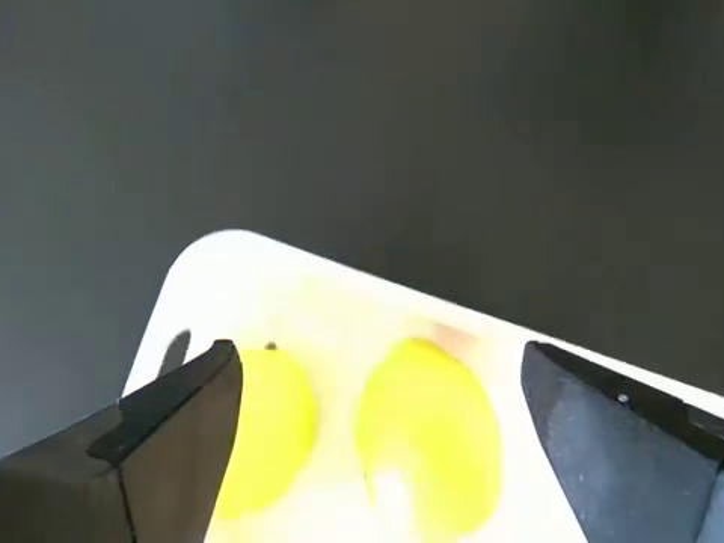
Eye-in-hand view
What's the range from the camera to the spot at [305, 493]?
approximately 224 mm
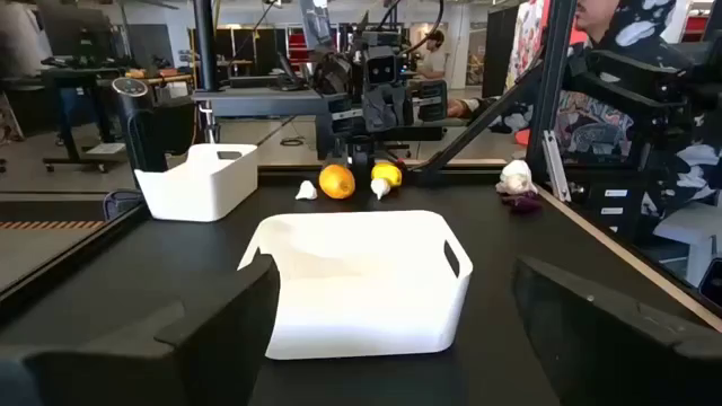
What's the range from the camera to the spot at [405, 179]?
approximately 745 mm
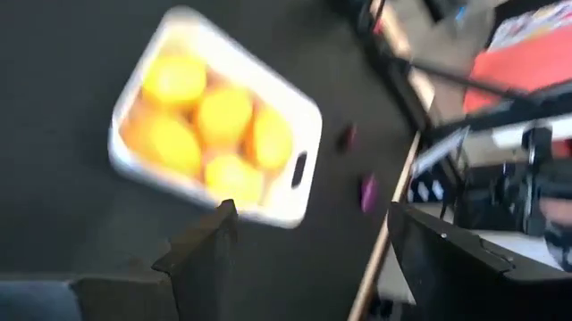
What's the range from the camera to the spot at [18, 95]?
approximately 233 mm
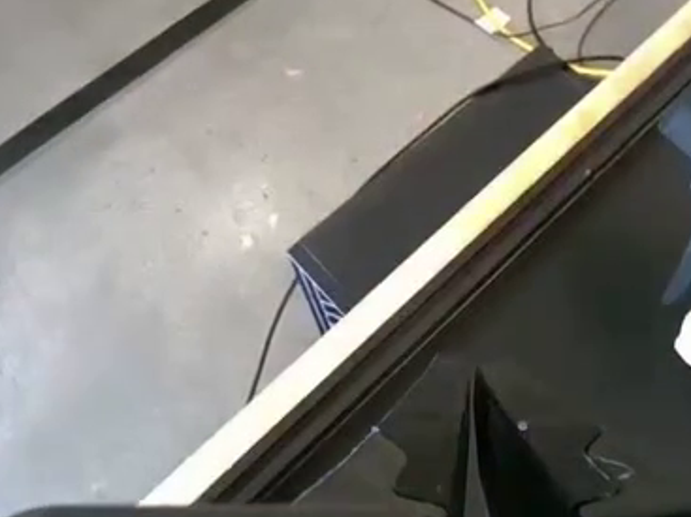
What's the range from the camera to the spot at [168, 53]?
approximately 1521 mm
